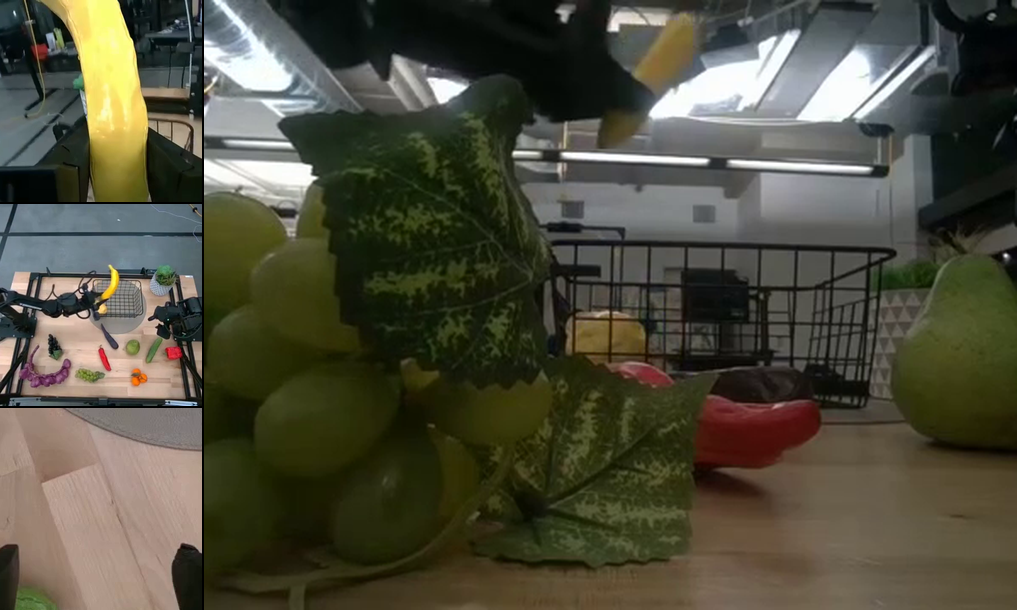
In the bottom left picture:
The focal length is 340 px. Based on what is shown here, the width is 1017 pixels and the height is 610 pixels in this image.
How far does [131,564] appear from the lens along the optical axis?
0.257 meters

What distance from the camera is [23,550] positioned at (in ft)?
0.821

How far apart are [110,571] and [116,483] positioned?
0.066 m

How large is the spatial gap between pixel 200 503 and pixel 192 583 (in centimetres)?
17.3

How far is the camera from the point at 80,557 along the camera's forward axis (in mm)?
254

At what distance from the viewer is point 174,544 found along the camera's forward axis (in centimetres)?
25.9

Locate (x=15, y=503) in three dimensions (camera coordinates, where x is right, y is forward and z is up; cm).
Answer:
(-6.5, 24.8, 0.4)

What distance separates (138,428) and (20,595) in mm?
145

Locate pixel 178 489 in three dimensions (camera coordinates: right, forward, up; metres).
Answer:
(0.057, 0.258, 0.015)

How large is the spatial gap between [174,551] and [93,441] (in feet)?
0.333

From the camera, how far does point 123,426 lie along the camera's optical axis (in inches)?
9.92

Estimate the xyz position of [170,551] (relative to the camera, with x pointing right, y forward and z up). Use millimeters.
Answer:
(51, 259, -32)

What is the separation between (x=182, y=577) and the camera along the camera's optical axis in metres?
0.101

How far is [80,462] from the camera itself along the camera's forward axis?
251 millimetres

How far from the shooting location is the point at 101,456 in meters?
0.252

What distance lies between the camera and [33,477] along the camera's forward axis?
24.9 cm

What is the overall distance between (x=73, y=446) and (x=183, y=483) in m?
0.087

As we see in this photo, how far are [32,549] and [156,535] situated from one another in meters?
0.093
